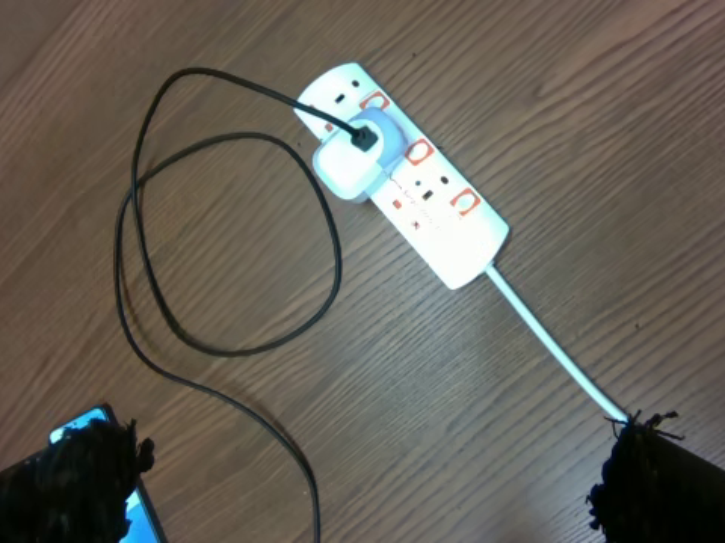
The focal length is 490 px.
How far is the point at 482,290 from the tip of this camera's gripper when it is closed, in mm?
314

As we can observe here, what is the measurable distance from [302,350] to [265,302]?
0.06 meters

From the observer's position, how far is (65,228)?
0.50m

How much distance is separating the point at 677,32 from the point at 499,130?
146 mm

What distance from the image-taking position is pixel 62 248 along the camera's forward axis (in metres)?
0.51

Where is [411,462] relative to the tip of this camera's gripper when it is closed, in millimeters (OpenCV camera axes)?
(39, 125, 314)

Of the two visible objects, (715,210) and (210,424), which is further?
(210,424)

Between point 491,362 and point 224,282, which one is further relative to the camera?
point 224,282

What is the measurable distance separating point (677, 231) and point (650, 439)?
33.4 centimetres

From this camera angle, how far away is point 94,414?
484mm

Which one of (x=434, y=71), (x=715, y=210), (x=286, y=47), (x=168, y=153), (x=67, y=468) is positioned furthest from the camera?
(x=168, y=153)

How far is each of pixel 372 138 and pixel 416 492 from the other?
0.949 ft

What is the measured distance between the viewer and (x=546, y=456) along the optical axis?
14.96 inches

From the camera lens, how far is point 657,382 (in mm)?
358

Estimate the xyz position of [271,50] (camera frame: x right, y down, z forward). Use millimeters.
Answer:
(-83, -201, 445)

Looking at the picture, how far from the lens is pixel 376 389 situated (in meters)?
0.42

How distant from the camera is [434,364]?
15.90 inches

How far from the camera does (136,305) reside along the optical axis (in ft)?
1.58

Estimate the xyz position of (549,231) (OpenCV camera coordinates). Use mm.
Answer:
(146, -31, 380)

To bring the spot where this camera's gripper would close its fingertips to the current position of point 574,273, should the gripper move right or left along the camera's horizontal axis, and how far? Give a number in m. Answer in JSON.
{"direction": "right", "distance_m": 0.162}

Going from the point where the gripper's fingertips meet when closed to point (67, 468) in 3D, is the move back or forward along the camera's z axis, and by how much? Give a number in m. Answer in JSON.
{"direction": "back", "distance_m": 0.019}

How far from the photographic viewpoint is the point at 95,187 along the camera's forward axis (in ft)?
1.62

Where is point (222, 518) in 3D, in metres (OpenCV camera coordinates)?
(-0.129, 0.228, 0.455)

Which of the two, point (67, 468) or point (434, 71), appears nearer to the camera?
point (67, 468)

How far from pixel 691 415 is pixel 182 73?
52.1 centimetres

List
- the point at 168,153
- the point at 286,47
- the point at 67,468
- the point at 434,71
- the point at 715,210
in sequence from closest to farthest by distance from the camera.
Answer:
the point at 67,468 → the point at 715,210 → the point at 434,71 → the point at 286,47 → the point at 168,153

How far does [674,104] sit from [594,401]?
0.762 ft
